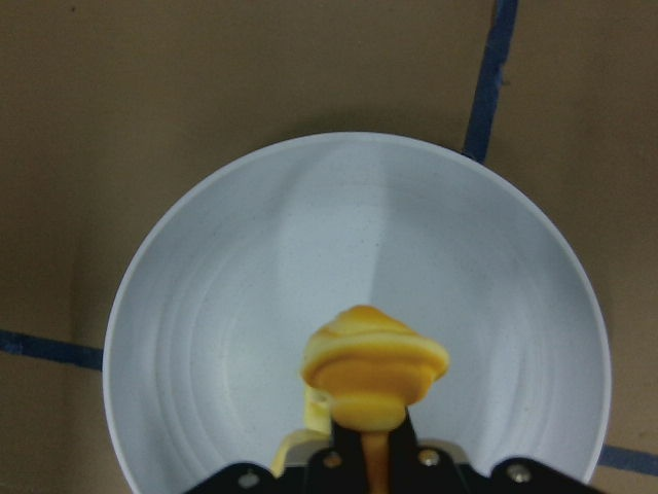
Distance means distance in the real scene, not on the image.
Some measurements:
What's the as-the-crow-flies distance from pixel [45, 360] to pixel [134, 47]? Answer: 5.8 inches.
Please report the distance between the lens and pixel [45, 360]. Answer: 8.7 inches.
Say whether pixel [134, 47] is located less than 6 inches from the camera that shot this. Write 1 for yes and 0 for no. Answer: 0
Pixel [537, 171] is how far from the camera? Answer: 8.0 inches.
